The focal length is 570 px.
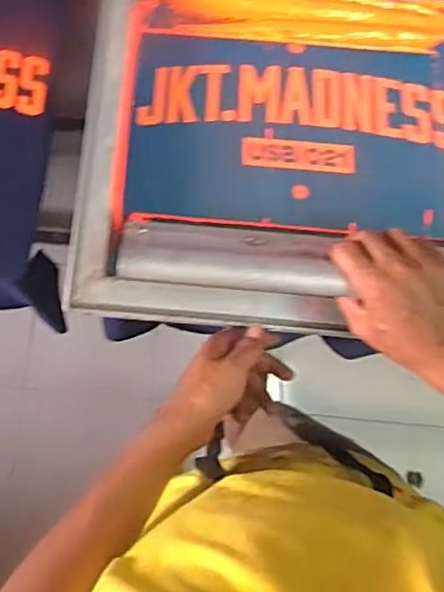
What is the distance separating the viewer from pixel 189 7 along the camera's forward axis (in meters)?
0.620

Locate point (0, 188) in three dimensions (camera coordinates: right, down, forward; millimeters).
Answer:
(-253, -122, 611)

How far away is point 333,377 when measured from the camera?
1.764m

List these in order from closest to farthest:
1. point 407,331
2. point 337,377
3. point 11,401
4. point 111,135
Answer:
point 407,331 → point 111,135 → point 11,401 → point 337,377

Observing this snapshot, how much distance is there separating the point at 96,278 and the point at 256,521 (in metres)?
0.260

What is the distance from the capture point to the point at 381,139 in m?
0.638

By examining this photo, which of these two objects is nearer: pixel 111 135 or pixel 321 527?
pixel 321 527

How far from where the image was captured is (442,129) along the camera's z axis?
0.646m

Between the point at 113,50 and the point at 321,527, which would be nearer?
the point at 321,527

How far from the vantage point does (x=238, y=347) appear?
52.1cm

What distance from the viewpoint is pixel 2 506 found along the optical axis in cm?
124.2

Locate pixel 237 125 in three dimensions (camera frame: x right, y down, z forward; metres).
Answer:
(0.018, -0.193, 0.621)

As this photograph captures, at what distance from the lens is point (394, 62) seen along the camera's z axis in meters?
0.662

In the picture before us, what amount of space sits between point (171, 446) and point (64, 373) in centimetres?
86.0

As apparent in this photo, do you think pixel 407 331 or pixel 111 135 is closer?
pixel 407 331

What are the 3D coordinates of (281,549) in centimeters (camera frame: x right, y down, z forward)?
(3.1, 14.4, 37.5)

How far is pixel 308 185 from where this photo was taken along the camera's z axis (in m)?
0.624

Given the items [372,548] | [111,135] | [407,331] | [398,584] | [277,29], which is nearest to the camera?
[398,584]

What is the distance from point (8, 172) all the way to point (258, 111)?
0.291 m

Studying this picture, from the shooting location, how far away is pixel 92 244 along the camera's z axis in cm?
55.7

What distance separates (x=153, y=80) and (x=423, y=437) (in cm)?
106.1

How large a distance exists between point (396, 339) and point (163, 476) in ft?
0.707

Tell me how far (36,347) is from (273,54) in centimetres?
91.0
